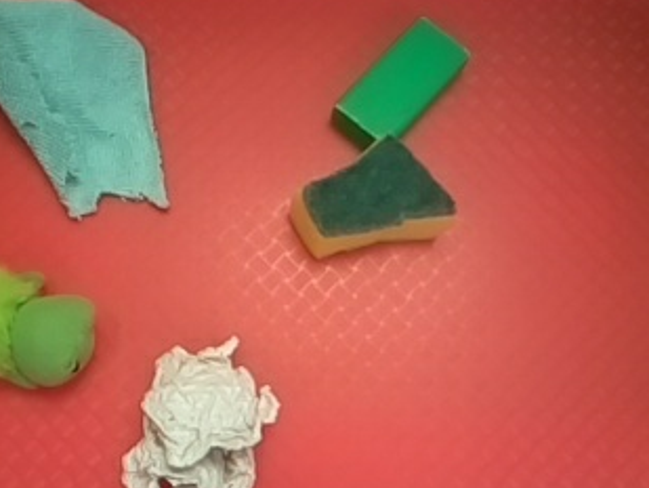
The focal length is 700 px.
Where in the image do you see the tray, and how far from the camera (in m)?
(566, 446), 0.278 m

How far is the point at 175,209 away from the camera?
0.961 ft

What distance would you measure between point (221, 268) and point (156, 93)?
0.08 metres

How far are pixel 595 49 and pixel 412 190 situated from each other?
11.8 cm

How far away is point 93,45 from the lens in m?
0.30

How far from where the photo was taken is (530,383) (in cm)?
28.3

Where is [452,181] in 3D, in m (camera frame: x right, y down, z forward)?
(0.054, -0.026, 0.303)

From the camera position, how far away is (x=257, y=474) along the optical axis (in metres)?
0.27

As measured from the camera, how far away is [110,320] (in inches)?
10.97

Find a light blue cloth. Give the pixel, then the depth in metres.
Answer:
[59,91], 0.294 metres

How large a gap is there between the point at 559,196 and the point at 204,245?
0.499 feet

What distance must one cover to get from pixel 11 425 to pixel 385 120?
19.7cm

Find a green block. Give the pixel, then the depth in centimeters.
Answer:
(400, 78), 30.2 centimeters

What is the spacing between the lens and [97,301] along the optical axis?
28.1 centimetres

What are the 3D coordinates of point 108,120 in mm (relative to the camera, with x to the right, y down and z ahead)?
(-91, -52, 296)

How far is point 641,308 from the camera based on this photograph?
0.30m

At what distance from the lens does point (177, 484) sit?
246mm

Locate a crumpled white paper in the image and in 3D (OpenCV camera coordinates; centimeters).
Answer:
(198, 432), at (-4.5, 6.7, 24.2)
